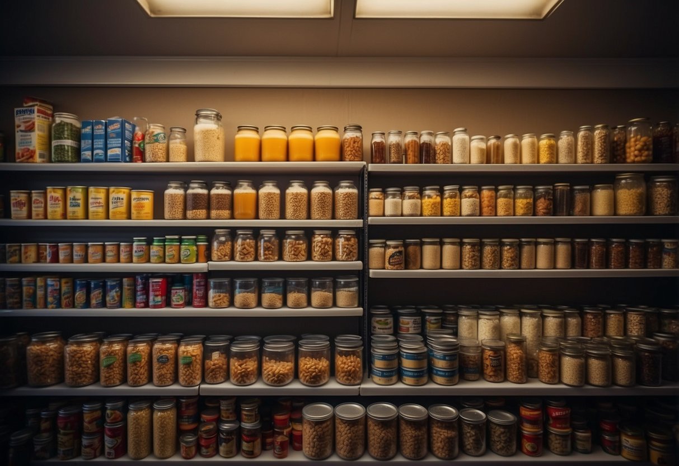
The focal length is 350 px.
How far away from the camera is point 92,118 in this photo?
217 cm

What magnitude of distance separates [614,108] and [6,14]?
132 inches

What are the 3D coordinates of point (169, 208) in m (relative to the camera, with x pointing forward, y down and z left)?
(1.89, -0.13, 0.91)

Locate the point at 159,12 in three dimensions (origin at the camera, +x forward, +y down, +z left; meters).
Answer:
(1.69, -1.05, 0.86)

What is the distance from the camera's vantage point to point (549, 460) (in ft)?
5.74

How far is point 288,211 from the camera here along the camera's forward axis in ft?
6.23

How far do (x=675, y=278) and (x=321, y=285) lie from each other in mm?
2176

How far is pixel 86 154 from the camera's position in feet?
6.27

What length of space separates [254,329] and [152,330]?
0.63 m

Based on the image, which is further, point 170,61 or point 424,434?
point 170,61

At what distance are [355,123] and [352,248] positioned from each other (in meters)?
0.82

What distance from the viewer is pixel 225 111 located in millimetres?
2184

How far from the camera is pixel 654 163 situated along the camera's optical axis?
193 cm

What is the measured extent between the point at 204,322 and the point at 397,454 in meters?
1.32

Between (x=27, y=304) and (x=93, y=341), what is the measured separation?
41cm

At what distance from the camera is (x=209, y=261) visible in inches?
77.0

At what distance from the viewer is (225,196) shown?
1.91m

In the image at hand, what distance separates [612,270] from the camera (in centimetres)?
188

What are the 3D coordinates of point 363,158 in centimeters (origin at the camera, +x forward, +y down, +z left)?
(209, -44, -14)

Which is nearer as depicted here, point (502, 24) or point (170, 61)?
point (502, 24)
